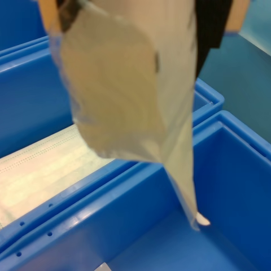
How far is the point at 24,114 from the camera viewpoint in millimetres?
359

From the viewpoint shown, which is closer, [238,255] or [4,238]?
[4,238]

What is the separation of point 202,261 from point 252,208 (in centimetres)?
7.5

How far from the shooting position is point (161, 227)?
35.3cm

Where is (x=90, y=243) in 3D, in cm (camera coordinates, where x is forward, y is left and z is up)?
(25.6, 3.3, -7.9)

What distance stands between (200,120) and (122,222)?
10.2cm

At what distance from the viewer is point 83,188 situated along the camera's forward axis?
0.23 m

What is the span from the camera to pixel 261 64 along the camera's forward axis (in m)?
0.43

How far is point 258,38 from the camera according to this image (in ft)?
1.39

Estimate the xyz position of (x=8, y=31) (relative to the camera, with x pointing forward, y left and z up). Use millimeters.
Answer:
(442, 162, 132)

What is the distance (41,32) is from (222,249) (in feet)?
1.16

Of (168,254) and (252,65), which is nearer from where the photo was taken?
(168,254)

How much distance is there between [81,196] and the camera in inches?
9.03

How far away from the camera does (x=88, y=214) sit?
8.73 inches

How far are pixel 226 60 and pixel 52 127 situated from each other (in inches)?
9.68

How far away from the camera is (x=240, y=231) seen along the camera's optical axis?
12.87 inches

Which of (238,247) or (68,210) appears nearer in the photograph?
(68,210)
